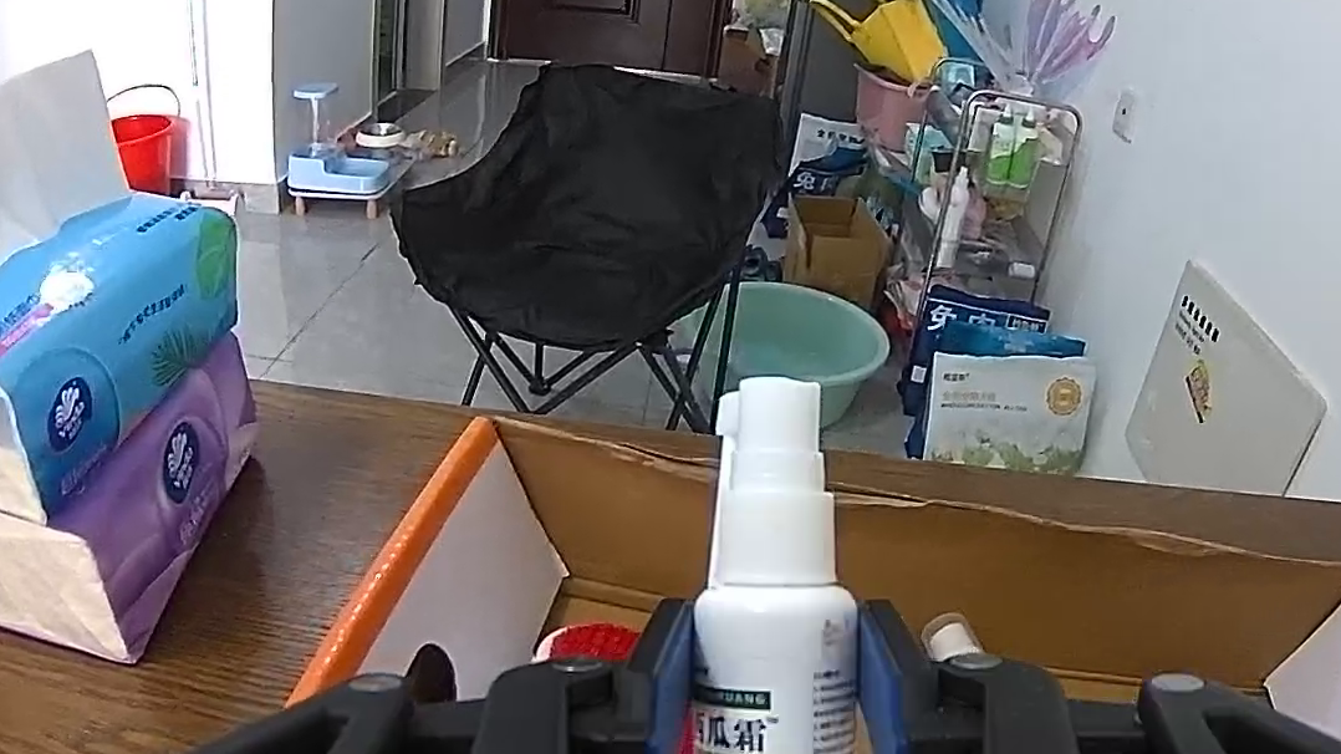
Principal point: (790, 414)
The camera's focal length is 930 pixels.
Output the position of the white spray bottle relative to the camera: x, y, z in cm, axes x right, y down, z forward.
Answer: (-0.1, 3.2, 13.2)
